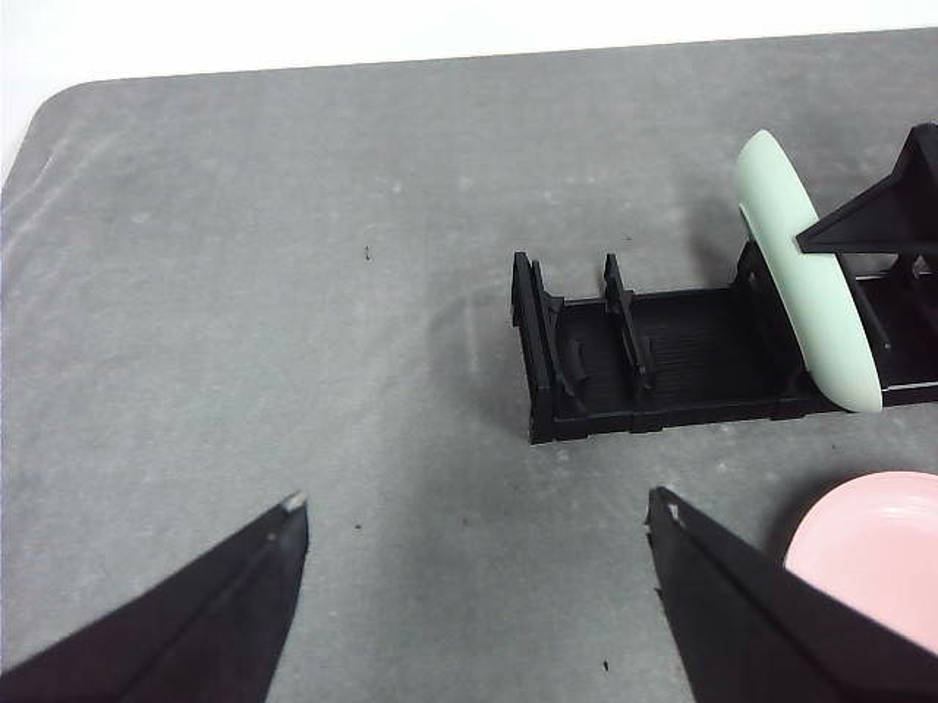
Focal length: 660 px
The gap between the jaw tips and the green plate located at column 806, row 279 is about 0.31 m.
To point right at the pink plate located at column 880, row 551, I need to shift 0.26 m to the right and 0.20 m down.
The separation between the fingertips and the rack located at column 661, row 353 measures 0.42 m.
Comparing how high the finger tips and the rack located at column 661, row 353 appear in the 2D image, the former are lower.
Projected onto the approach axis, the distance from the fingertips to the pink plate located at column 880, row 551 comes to 0.26 m.
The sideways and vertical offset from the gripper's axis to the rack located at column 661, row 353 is 0.14 m to the right and 0.11 m down.
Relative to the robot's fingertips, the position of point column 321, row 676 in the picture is lower.
